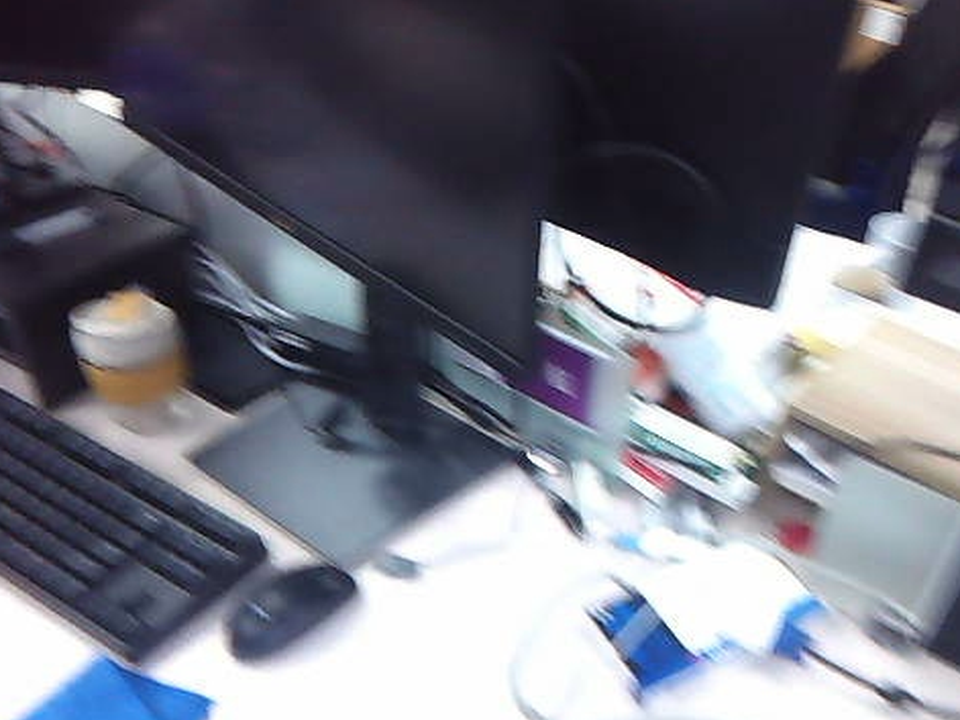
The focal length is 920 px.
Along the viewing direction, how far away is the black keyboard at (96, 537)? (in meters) about 0.768m
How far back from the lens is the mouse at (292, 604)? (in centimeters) about 73.9cm
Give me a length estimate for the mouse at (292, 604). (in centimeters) about 10.4cm
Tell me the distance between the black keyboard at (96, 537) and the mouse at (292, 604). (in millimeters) about 180mm
